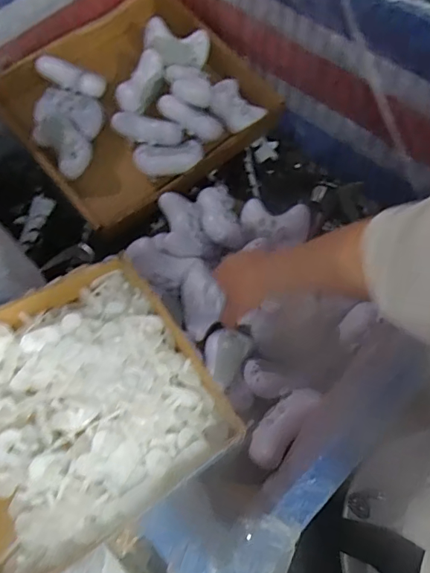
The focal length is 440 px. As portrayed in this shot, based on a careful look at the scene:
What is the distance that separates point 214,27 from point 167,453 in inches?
31.78

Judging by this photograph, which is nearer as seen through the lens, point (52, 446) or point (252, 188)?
point (52, 446)

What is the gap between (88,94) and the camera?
77.3cm

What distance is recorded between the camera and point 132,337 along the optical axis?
0.347m

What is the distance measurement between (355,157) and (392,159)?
6.7 centimetres

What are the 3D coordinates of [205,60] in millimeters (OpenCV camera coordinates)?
(-16, -399, 793)

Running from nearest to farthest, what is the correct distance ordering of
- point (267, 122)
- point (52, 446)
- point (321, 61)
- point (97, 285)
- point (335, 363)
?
point (52, 446) → point (97, 285) → point (335, 363) → point (321, 61) → point (267, 122)

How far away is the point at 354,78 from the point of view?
66.4 cm

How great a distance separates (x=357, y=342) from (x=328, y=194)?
326mm

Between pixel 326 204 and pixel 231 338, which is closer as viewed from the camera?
pixel 231 338

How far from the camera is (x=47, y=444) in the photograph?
1.050ft

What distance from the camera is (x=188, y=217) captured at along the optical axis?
0.678 metres

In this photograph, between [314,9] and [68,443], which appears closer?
[68,443]

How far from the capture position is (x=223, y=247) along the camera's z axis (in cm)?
70.3

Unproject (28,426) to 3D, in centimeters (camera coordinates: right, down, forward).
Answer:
(-14.0, 10.6, 33.3)

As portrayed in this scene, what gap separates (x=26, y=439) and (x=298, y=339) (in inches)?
14.39

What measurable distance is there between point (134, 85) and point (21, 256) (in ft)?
1.316

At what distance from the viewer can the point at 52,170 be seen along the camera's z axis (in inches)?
28.13

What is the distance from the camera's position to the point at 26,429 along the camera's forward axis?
0.331 metres

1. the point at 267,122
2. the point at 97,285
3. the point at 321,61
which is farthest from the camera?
the point at 267,122

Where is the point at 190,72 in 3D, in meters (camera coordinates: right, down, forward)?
(-0.041, -0.368, 0.772)

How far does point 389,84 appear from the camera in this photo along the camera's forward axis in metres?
0.620

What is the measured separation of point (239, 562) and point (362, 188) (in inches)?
25.60
